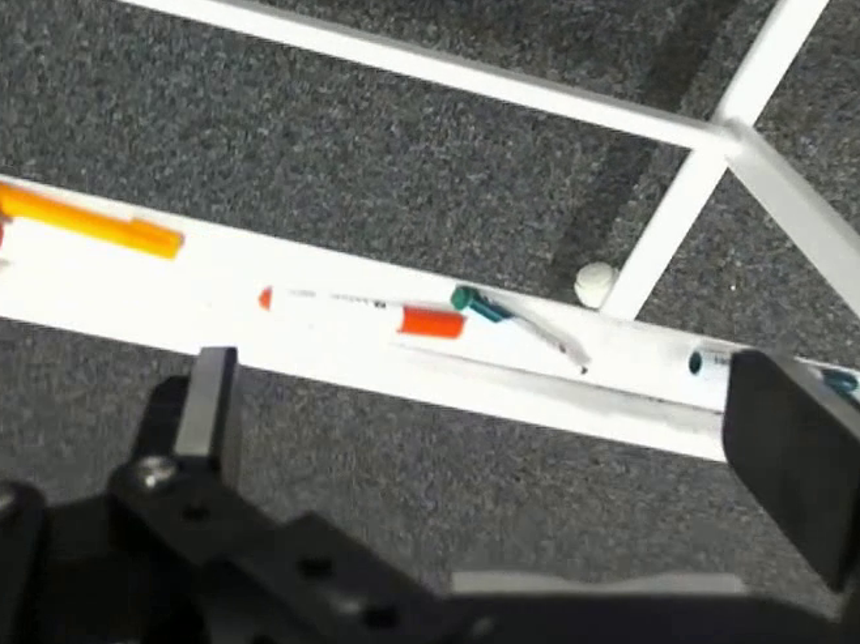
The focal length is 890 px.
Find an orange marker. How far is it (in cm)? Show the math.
Position in the image: (307, 306)
Endpoints: (258, 301), (462, 325)
Span in pixels = √((462 − 258)² + (325 − 301)²) = 205 px
Physical span ≈ 13.7 cm
Depth = focal length × physical span / span in pixels = 890 × 13.7 / 205 = 59.5 cm
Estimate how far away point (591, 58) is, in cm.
132.4
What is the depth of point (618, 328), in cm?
61.3
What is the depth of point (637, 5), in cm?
128.1
